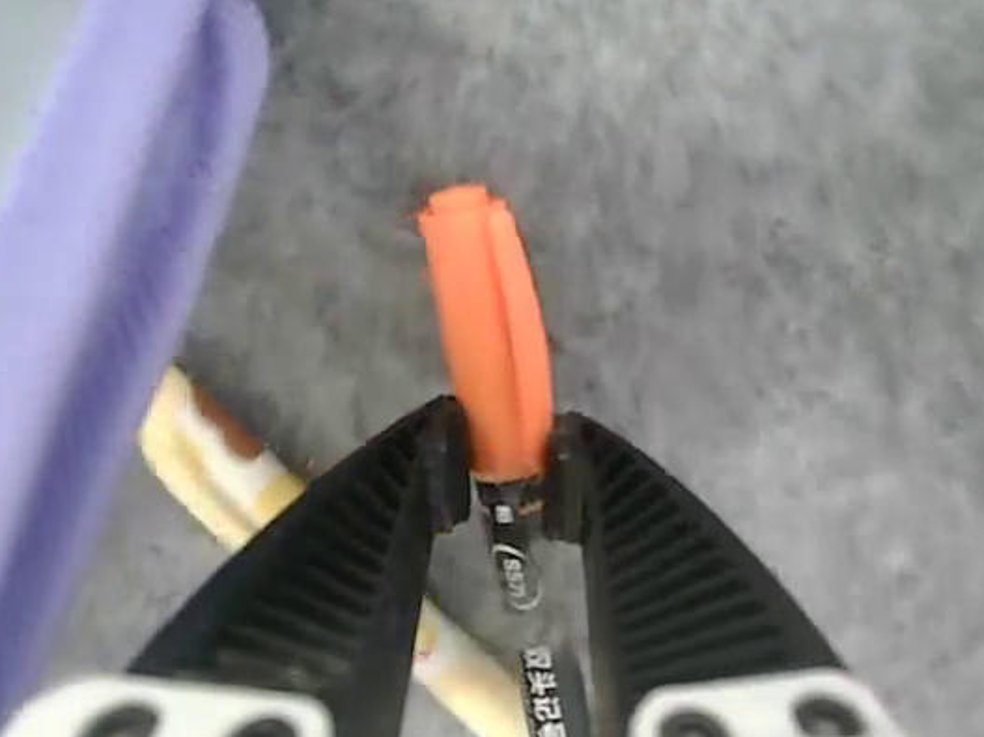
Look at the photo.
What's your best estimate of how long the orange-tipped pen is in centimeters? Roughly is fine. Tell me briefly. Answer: Somewhere around 4cm.
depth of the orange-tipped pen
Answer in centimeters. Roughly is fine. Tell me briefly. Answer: About 12cm from the camera.
